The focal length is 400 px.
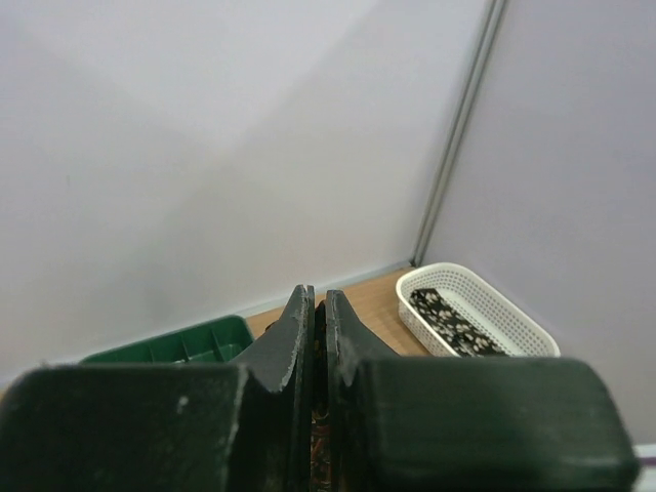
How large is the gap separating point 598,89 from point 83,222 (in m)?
0.902

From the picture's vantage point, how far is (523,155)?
0.846m

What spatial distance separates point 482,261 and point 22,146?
0.949m

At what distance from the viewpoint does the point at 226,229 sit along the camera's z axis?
0.802m

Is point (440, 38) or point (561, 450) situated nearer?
point (561, 450)

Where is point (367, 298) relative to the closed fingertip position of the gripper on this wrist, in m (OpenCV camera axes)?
(0.102, 0.112, 0.889)

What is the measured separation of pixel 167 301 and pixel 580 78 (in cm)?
89.7

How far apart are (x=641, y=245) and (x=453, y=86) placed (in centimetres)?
48.4

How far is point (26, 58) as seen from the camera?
1.622ft

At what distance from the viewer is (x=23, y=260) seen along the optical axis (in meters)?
0.639

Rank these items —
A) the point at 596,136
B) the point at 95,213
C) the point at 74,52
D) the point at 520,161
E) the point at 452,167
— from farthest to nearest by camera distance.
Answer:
1. the point at 452,167
2. the point at 520,161
3. the point at 596,136
4. the point at 95,213
5. the point at 74,52

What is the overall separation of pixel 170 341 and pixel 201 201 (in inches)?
10.94

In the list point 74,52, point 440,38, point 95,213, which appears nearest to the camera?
point 74,52

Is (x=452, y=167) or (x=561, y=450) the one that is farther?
(x=452, y=167)

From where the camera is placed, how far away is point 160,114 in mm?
613

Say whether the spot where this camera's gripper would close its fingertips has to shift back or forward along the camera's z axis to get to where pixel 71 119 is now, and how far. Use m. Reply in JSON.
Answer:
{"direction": "forward", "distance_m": 0.408}

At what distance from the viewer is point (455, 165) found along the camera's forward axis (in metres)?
1.008

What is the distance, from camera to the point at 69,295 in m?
0.713

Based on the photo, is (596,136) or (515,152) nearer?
(596,136)

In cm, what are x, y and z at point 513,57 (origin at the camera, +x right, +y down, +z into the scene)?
(37.3, -38.6, 80.9)

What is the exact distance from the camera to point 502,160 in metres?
0.889

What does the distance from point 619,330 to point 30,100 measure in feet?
3.407

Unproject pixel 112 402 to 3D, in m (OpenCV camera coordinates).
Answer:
(-0.017, 0.012, 0.032)

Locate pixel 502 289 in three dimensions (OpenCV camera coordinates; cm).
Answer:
(42.4, 10.1, 97.9)

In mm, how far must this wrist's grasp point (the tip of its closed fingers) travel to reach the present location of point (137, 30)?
557

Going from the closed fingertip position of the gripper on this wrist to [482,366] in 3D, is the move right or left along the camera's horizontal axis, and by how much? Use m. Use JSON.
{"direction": "right", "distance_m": 0.016}

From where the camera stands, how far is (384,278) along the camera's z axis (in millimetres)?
1110
